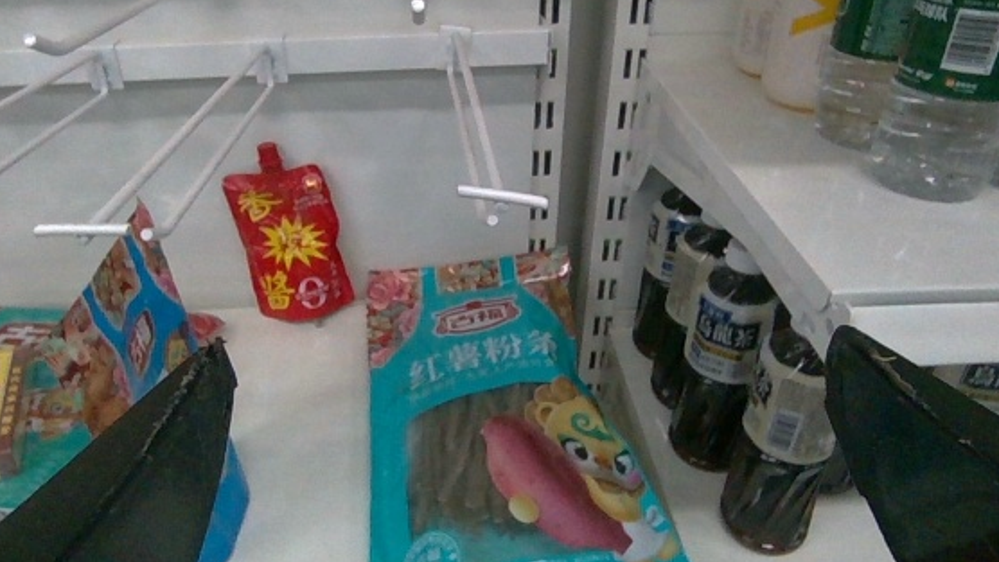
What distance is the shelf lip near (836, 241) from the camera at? 36.5 centimetres.
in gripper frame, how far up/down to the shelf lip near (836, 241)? Down by 12.7 centimetres.
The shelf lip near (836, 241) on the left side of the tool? no
